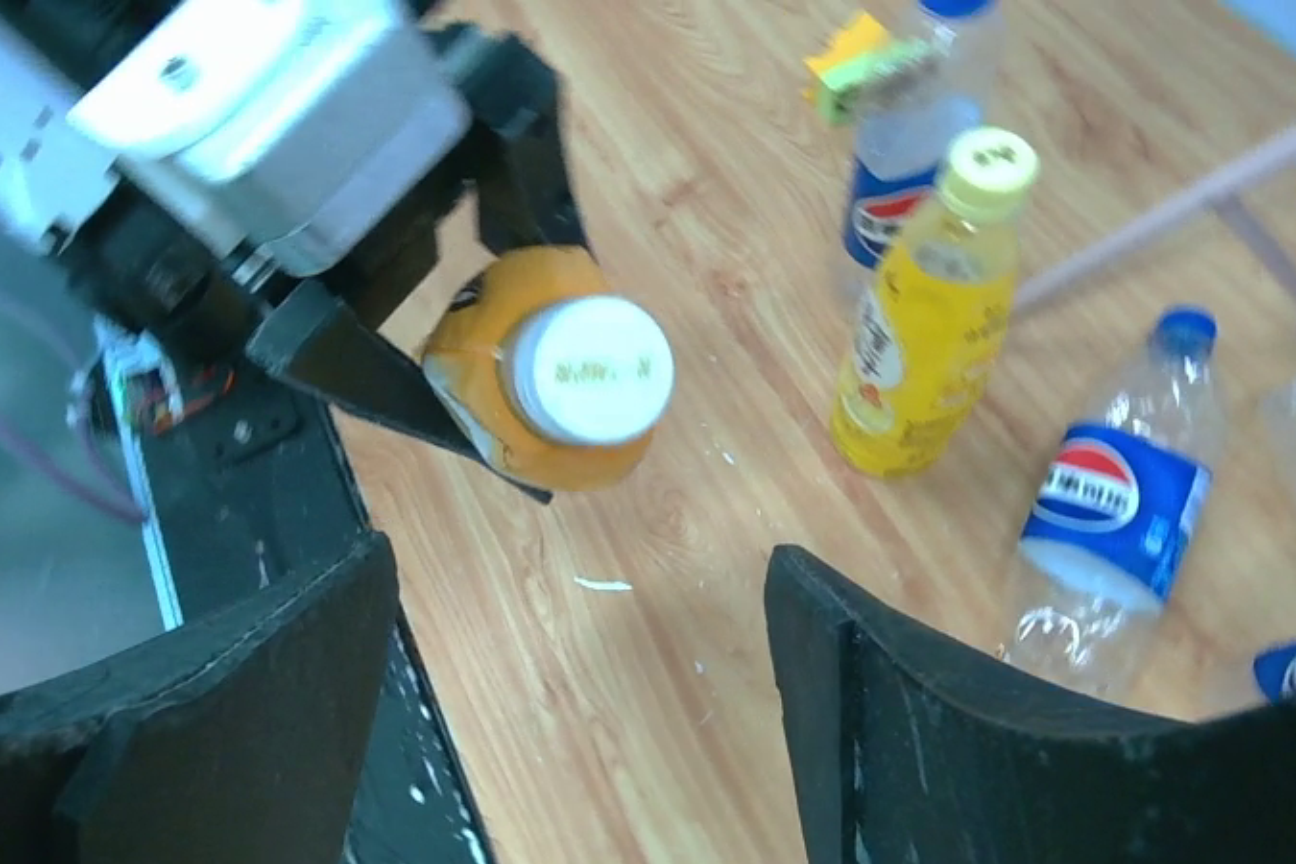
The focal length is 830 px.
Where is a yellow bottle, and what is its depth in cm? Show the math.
Location: (932, 317)
Edges: (876, 281), (1007, 325)
Span in the image = sqrt((1007 - 876)**2 + (325 - 281)**2) = 138 px
Actual span ~ 5.8 cm
Depth = focal length * actual span / span in the image = 830 * 5.8 / 138 = 34.9 cm
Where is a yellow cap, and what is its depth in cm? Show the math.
Location: (987, 173)
Edges: (966, 217), (1009, 131)
Span in the image = sqrt((1009 - 966)**2 + (217 - 131)**2) = 96 px
Actual span ~ 3.3 cm
Depth = focal length * actual span / span in the image = 830 * 3.3 / 96 = 28.5 cm
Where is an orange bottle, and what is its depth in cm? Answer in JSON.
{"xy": [548, 360], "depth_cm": 16.5}
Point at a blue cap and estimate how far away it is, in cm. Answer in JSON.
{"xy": [1185, 327], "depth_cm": 44.8}
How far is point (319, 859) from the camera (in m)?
0.113
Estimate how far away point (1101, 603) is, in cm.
39.6
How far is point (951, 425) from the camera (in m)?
0.420
